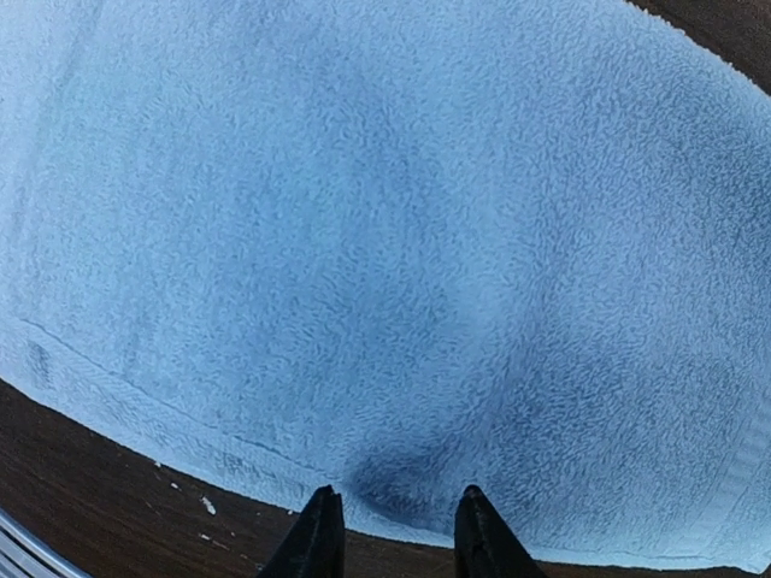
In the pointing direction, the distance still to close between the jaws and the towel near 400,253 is 3.3 cm.
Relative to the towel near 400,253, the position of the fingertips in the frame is lower.
